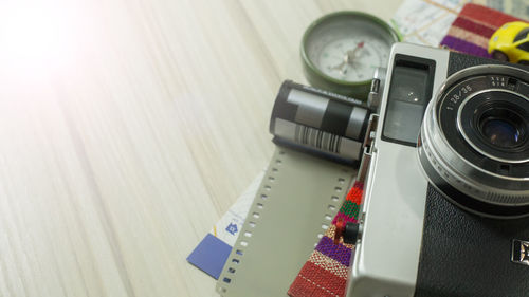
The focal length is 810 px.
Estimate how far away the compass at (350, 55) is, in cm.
34.2
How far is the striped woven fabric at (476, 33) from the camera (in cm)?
35.1
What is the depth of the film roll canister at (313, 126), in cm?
31.9
